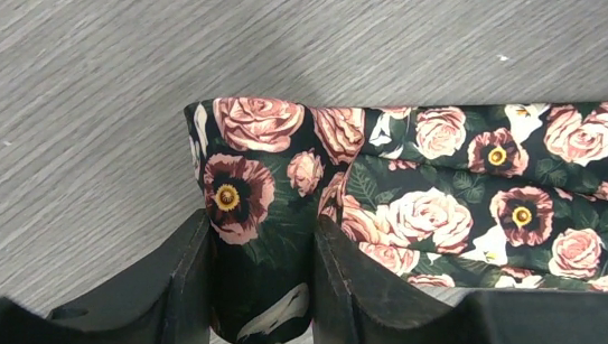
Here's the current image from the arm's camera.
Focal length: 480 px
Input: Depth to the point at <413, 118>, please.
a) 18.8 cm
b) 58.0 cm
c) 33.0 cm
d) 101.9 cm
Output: a
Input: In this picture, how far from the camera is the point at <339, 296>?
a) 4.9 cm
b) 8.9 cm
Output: b
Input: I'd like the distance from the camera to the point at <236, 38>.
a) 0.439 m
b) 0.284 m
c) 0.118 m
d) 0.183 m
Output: d
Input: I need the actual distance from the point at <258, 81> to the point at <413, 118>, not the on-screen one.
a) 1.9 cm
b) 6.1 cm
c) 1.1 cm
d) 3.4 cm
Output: b
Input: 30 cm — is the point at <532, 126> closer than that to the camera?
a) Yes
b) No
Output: a
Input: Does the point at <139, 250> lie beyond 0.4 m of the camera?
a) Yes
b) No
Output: b
